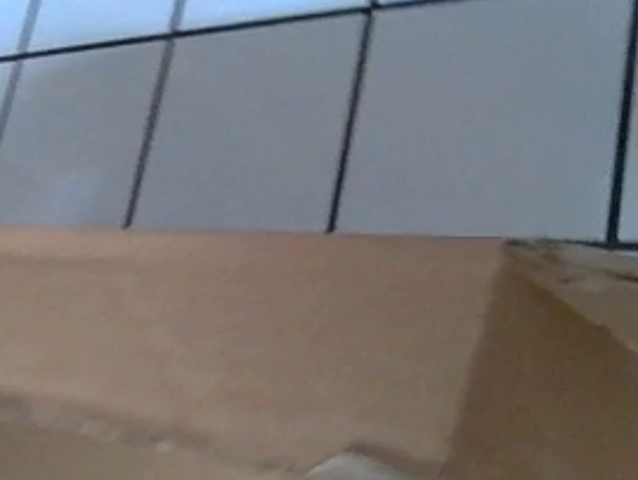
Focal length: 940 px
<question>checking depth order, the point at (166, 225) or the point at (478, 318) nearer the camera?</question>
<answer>the point at (478, 318)</answer>
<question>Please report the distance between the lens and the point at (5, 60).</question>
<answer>49.1 centimeters</answer>
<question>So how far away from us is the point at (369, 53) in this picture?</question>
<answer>38.6 centimeters</answer>
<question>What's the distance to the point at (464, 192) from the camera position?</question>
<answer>34.7 centimeters</answer>
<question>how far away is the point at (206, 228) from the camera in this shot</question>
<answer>39.0 centimeters</answer>
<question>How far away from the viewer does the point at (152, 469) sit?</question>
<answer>35.5 centimeters</answer>
